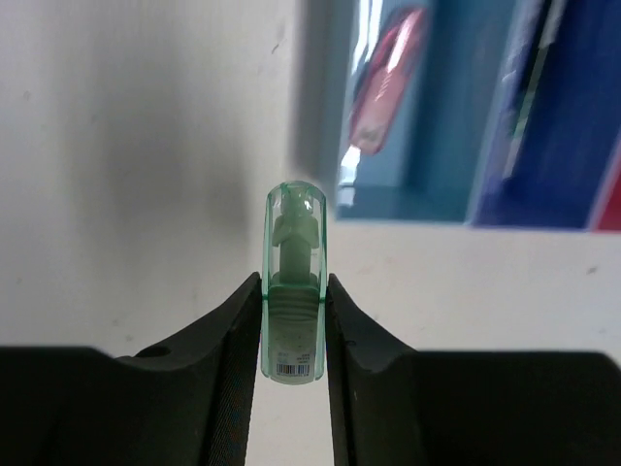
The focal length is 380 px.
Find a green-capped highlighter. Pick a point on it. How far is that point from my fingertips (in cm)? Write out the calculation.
Where the fingertips would meet: pixel (294, 281), depth: about 14.9 cm
Green-capped highlighter: pixel (294, 242), depth: about 12.9 cm
Forward = object depth - fingertip depth = 12.9 - 14.9 = -2.0 cm
Right of the fingertips: about 0.1 cm
Down from the fingertips: about -1.5 cm
Distance = sqrt(forward^2 + right^2 + down^2) = sqrt((-2.0)^2 + 0.1^2 + (-1.5)^2) = 2.5 cm
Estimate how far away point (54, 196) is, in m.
0.232
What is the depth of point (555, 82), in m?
0.237
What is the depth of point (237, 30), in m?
0.210
